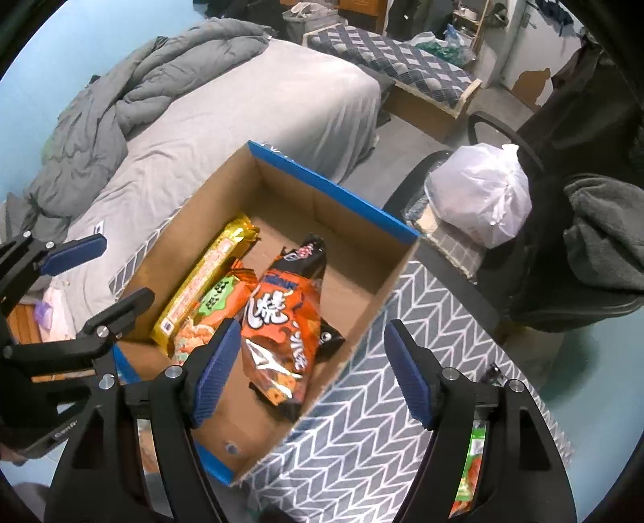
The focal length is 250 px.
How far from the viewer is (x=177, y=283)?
0.987ft

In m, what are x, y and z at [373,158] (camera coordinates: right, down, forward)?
(0.338, -0.551, 1.232)

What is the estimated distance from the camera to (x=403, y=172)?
119.6 cm

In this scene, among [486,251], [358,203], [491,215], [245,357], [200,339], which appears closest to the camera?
[245,357]

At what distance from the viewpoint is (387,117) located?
131.0cm

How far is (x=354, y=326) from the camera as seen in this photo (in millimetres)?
293

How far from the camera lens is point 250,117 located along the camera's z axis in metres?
0.781

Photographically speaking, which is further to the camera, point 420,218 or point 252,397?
point 420,218

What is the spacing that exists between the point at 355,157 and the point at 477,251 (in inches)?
32.11

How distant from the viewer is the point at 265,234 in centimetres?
34.6

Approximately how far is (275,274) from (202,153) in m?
0.740

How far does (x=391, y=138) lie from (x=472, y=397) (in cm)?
148.9

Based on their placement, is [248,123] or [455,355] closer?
[455,355]

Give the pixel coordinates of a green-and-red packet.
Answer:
[471, 463]

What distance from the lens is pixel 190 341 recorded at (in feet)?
0.834

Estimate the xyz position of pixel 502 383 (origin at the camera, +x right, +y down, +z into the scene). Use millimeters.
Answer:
(260, 167, 231)

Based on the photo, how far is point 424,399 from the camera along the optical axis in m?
0.068

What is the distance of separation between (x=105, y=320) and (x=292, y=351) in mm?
148
